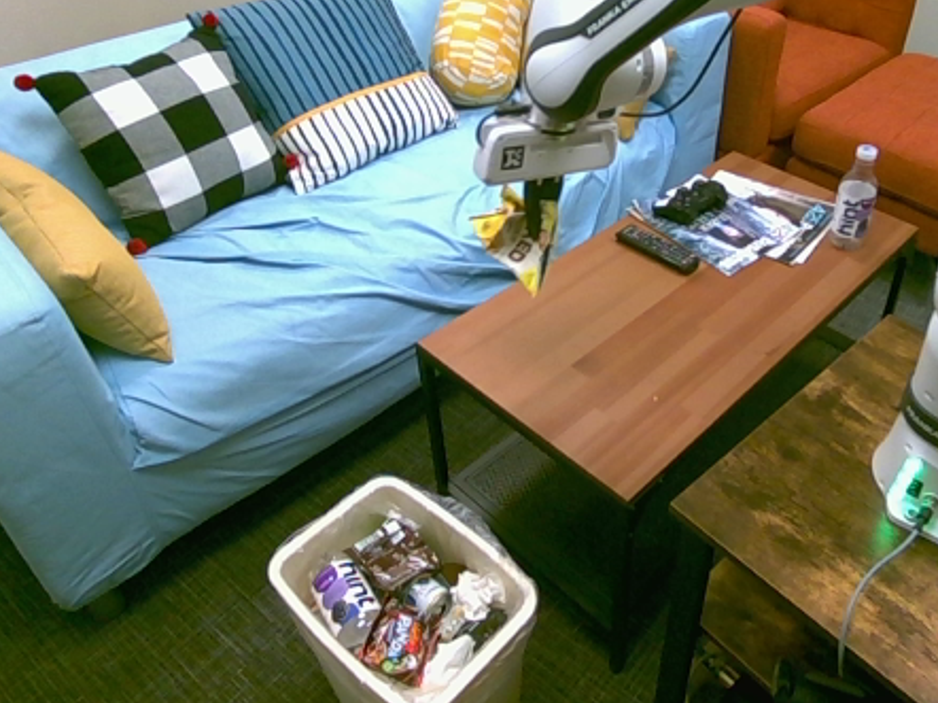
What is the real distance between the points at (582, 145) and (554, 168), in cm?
4.8
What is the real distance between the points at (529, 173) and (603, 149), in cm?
11.5
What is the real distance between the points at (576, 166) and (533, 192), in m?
0.065
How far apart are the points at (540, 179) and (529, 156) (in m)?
0.047
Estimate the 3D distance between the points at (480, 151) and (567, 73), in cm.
21.1
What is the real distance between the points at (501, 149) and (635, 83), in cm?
19.2
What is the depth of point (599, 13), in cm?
83.7
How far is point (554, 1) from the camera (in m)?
0.962
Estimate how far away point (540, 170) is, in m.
1.078
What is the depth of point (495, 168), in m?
1.036
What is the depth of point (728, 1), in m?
0.801
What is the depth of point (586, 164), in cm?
111.8
